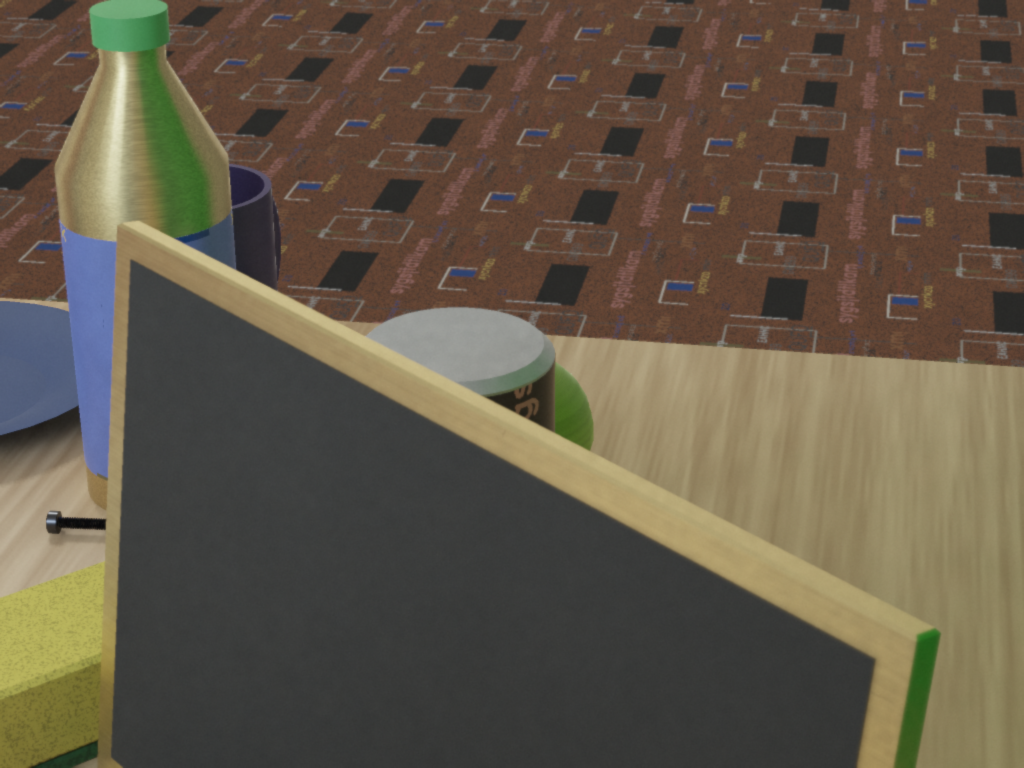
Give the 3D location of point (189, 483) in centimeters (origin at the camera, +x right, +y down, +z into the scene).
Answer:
(-9.6, 3.0, 63.8)

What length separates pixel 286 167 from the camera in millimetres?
3930

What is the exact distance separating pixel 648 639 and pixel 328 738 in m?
0.143

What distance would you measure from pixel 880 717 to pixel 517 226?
3226 millimetres

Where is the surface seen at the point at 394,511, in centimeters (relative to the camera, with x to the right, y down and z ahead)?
(-3.1, 3.3, 56.1)

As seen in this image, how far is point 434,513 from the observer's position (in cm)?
54.8

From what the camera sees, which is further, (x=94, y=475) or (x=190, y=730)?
(x=94, y=475)

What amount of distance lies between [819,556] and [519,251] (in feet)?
8.884

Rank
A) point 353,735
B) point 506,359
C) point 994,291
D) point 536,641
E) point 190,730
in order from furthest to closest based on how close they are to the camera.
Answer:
point 994,291
point 506,359
point 190,730
point 353,735
point 536,641

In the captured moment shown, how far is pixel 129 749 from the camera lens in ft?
2.270

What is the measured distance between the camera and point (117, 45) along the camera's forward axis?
2.697 ft

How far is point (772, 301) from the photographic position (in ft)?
10.993

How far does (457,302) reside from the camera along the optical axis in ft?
11.012

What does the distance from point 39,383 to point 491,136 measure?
10.236 ft

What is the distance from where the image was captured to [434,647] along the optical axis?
21.93 inches

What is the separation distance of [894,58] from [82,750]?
3988mm

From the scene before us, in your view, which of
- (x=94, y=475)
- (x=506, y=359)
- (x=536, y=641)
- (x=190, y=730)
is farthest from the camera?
(x=94, y=475)

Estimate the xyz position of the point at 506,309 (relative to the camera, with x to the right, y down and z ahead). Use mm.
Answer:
(-9, -116, 3330)

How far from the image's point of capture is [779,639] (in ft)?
1.514

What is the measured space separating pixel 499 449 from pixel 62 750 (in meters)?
0.273

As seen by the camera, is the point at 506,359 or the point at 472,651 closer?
the point at 472,651

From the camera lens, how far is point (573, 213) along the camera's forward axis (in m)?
3.705
